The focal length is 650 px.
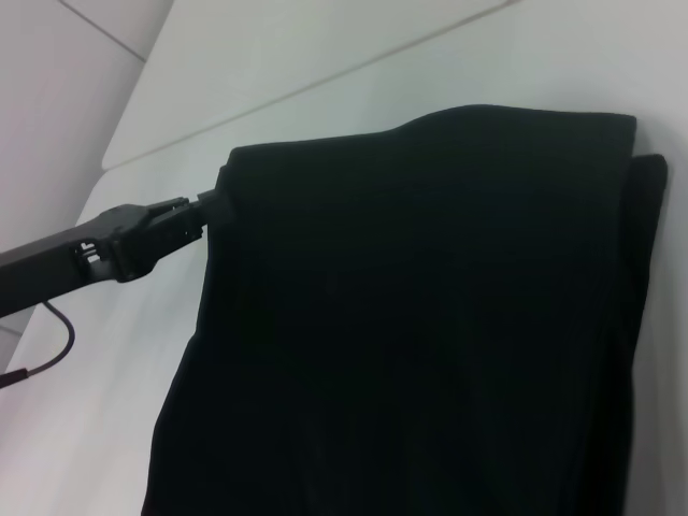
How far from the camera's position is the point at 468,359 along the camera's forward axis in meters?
0.266

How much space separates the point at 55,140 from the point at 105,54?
0.135m

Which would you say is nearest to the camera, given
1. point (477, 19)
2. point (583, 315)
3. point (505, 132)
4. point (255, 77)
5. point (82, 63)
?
point (583, 315)

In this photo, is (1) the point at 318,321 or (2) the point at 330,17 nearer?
(1) the point at 318,321

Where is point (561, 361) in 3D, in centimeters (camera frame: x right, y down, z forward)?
(7.8, 3.7, 24.1)

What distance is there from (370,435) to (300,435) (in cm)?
4.1

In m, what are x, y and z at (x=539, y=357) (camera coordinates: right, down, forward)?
(0.071, 0.036, 0.247)

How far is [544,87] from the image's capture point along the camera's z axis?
0.327m

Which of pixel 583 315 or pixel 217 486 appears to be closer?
pixel 583 315

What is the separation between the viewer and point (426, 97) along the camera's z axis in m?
0.392

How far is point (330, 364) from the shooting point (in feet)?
1.026

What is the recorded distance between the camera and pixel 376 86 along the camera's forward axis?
43.7 cm

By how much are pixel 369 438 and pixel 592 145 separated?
156 millimetres

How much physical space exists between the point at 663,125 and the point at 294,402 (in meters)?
0.206

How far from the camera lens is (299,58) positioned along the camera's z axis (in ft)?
1.775

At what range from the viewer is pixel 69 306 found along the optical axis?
2.148ft

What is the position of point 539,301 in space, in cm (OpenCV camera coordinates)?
(7.4, 1.6, 25.6)

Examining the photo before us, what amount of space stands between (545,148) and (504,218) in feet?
0.116

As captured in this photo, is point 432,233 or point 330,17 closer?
point 432,233

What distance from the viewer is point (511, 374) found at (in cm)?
25.1

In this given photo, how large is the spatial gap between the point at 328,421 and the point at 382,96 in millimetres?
224

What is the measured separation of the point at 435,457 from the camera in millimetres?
260

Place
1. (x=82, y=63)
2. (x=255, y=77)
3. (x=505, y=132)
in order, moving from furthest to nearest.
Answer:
1. (x=82, y=63)
2. (x=255, y=77)
3. (x=505, y=132)
